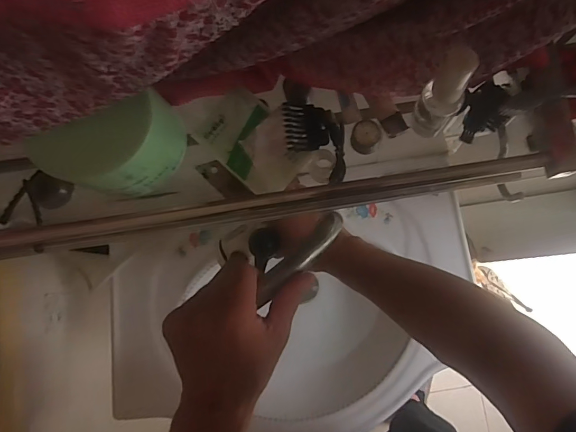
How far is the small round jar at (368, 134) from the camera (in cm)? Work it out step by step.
Edge pixels: (365, 118), (365, 155)
Real span ≈ 2.9 cm
Apparent span = 155 - 118 = 37 px
Focal length ≈ 400 px
Distance = focal length · real span / apparent span = 400 · 2.9 / 37 = 31.4 cm
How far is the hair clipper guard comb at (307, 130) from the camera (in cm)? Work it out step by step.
Edge pixels: (281, 118), (333, 118)
Real span ≈ 4.1 cm
Apparent span = 333 - 281 = 52 px
Distance = focal length · real span / apparent span = 400 · 4.1 / 52 = 31.5 cm
